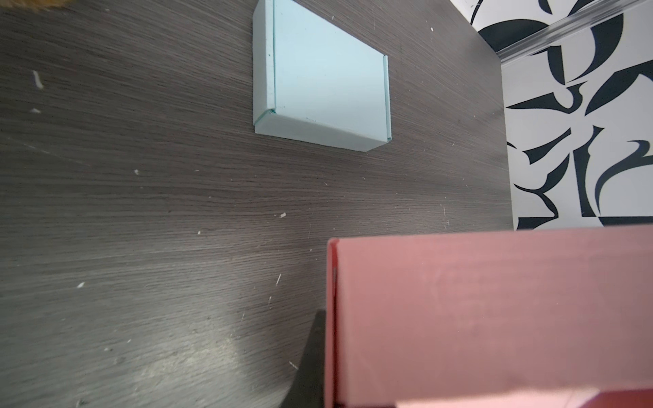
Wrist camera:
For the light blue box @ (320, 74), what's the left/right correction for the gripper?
Relative to the jaws, the side-to-side position of the light blue box is 10 millimeters left.

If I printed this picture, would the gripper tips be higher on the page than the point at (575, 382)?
Yes.

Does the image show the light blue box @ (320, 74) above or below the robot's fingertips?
The light blue box @ (320, 74) appears above the robot's fingertips in the image.

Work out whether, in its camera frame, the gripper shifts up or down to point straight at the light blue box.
For pointing at the light blue box, the required shift in the wrist image is up.

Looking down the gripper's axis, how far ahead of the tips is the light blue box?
Along the tool axis, the light blue box sits beyond the tool tip by 180 millimeters.

